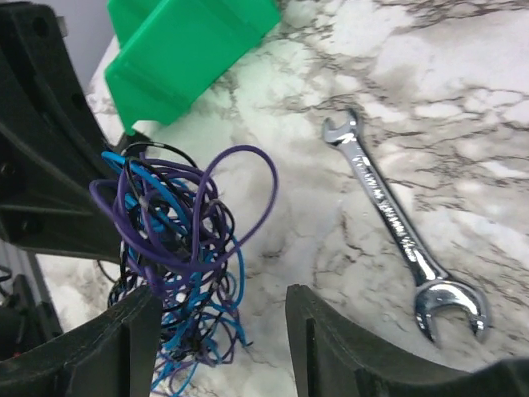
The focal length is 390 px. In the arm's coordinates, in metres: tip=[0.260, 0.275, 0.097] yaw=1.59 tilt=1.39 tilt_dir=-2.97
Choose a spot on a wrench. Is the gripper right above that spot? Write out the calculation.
Wrench: pixel (438, 290)
Going straight down, the gripper lands at: (332, 331)
Error right in the image: about 0.057 m
Error up in the image: about 0.007 m
Image right, in the arm's axes = (cos(yaw), sin(yaw)) = (cos(1.59), sin(1.59)) = (-0.019, 1.000)
Image up, in the arm's axes = (-sin(yaw), cos(yaw)) = (-1.000, -0.019)
Move = error right * image right + error up * image up = 0.057 * (-0.019, 1.000) + 0.007 * (-1.000, -0.019) = (-0.008, 0.057) m
Target = tip + move = (0.260, 0.275) + (-0.008, 0.057) = (0.252, 0.332) m
Length of the move = sqrt((-0.008)^2 + 0.057^2) = 0.058 m
Lined up (within 0.02 m)? 0.058 >= 0.02, so no
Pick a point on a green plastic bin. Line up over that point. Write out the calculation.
Green plastic bin: pixel (178, 44)
Going straight down, the gripper lands at: (332, 331)
Error right in the image: about -0.073 m
Error up in the image: about 0.229 m
Image right, in the arm's axes = (cos(yaw), sin(yaw)) = (cos(1.59), sin(1.59)) = (-0.019, 1.000)
Image up, in the arm's axes = (-sin(yaw), cos(yaw)) = (-1.000, -0.019)
Move = error right * image right + error up * image up = -0.073 * (-0.019, 1.000) + 0.229 * (-1.000, -0.019) = (-0.228, -0.077) m
Target = tip + move = (0.260, 0.275) + (-0.228, -0.077) = (0.032, 0.198) m
Length of the move = sqrt((-0.228)^2 + (-0.077)^2) = 0.241 m
Lined up before the move (within 0.02 m)? 0.241 >= 0.02, so no
